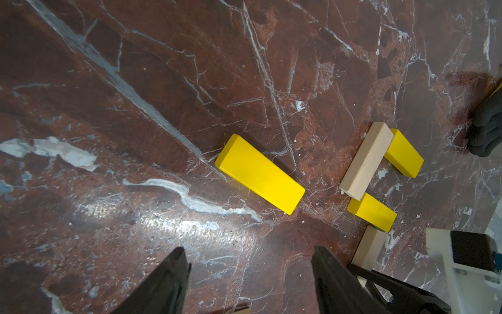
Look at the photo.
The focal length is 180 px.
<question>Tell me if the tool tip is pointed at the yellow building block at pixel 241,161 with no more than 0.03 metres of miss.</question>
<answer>Yes</answer>
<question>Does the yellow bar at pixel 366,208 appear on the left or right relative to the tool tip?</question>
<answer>right</answer>
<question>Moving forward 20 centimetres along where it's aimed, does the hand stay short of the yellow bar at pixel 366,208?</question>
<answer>No</answer>
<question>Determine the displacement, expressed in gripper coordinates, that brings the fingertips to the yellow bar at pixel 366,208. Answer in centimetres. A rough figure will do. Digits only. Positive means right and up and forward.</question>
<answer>15, -7, 11</answer>
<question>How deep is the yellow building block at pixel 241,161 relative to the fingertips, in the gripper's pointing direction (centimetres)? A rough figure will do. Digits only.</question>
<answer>7</answer>
